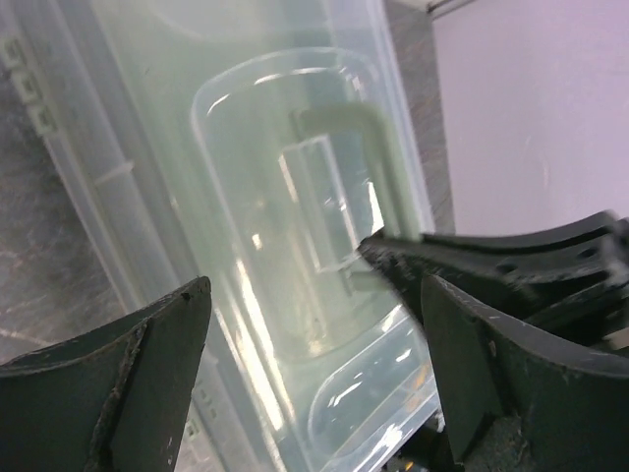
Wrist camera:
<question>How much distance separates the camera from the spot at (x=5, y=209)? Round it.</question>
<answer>Roughly 31 cm from the viewpoint.</answer>
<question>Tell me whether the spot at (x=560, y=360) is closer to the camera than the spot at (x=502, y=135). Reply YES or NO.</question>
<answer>YES</answer>
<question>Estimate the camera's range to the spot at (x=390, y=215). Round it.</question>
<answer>About 21 cm.</answer>
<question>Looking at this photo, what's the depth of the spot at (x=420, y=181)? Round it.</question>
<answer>That's 71 cm.</answer>
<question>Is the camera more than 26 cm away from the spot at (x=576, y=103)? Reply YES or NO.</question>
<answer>YES</answer>
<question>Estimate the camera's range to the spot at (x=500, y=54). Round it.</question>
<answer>Maybe 71 cm.</answer>
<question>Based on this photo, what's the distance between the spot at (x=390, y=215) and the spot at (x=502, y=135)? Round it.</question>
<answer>Around 64 cm, point to point.</answer>
